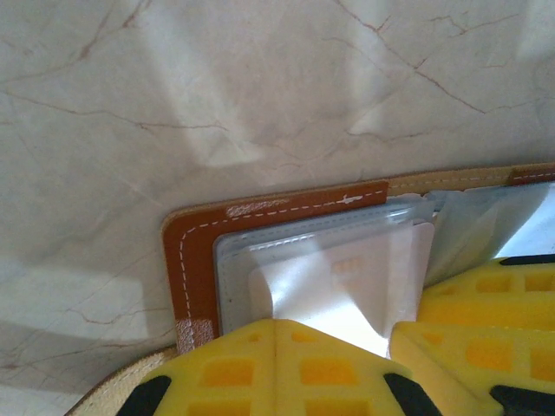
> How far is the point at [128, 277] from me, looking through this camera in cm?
7.7
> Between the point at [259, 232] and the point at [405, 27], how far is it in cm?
5.5
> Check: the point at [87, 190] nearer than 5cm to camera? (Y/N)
N.
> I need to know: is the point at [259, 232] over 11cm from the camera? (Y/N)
N.
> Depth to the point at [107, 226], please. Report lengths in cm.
6.9
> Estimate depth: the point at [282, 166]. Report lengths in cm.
7.8
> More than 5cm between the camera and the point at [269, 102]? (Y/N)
Y.
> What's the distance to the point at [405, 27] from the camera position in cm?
7.3
